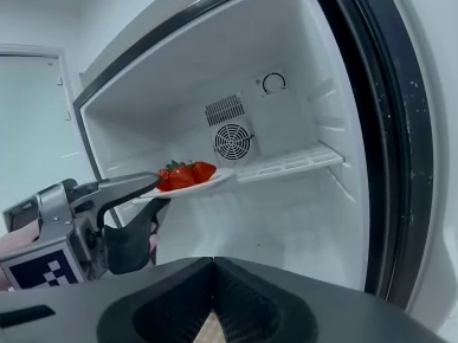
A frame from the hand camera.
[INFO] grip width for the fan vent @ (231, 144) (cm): 8.2
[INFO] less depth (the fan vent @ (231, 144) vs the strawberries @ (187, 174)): strawberries
